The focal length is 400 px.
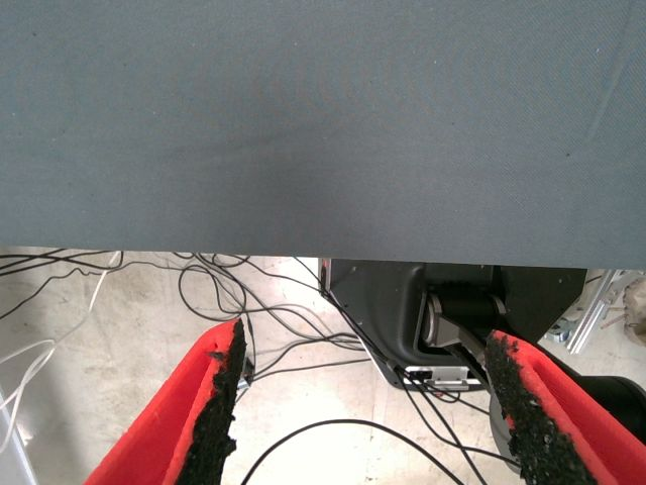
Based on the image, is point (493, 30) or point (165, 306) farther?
point (165, 306)

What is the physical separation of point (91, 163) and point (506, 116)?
0.22 m

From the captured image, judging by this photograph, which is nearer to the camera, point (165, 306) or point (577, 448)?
point (577, 448)

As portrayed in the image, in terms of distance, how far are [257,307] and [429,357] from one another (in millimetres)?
664

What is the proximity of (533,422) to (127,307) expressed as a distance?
156.1 centimetres

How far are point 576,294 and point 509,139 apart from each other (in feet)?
3.56

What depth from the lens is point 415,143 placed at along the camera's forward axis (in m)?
0.21

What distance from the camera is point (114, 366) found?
5.035 ft

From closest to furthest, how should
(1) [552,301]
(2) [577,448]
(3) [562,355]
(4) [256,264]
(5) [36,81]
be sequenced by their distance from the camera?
(2) [577,448] → (5) [36,81] → (1) [552,301] → (4) [256,264] → (3) [562,355]

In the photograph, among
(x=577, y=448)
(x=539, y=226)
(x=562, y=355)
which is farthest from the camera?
(x=562, y=355)

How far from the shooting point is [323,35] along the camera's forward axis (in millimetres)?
186

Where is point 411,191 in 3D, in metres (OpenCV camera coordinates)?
(0.045, -0.031, 0.219)

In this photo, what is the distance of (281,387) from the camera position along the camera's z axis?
5.255 feet

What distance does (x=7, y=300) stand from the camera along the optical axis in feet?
4.51

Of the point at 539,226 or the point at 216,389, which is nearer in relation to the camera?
the point at 216,389

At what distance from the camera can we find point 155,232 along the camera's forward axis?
22.0 centimetres

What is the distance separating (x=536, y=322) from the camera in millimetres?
1071

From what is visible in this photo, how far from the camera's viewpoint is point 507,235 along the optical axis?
0.23 meters

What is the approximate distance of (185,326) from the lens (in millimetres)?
1464

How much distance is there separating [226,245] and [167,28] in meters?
0.11

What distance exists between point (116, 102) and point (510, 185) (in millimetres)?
212

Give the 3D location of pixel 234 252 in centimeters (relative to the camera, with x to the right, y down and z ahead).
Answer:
(-5.5, 0.3, 22.8)

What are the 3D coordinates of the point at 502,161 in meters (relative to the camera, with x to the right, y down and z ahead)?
(0.094, -0.047, 0.215)
